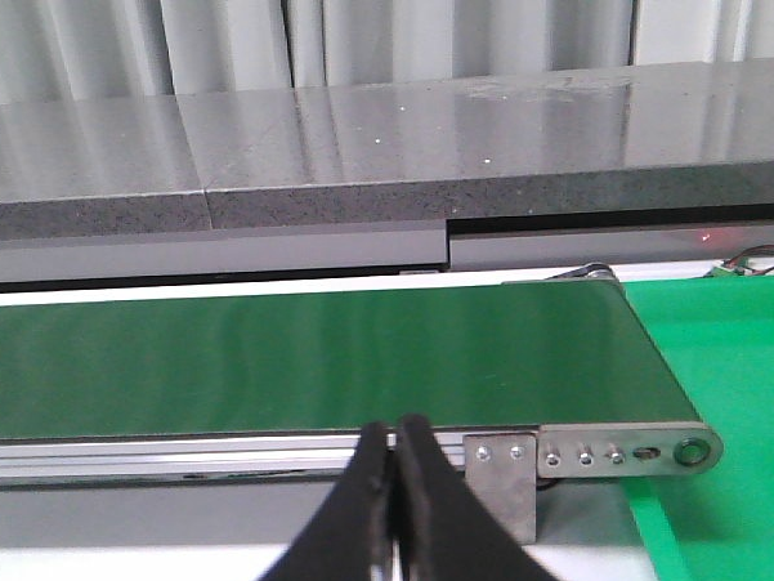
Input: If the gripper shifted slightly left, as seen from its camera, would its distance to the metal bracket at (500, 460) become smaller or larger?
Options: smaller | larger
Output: larger
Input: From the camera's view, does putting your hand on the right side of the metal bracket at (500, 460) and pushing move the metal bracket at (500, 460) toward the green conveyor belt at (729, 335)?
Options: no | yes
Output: no
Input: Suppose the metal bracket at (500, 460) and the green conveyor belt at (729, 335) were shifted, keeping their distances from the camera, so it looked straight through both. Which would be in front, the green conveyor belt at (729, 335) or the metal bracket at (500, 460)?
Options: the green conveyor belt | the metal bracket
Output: the metal bracket
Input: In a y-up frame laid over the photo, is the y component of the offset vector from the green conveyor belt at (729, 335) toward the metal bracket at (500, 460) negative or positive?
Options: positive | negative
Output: negative
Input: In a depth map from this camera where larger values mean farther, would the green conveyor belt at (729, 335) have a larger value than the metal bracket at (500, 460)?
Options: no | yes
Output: yes
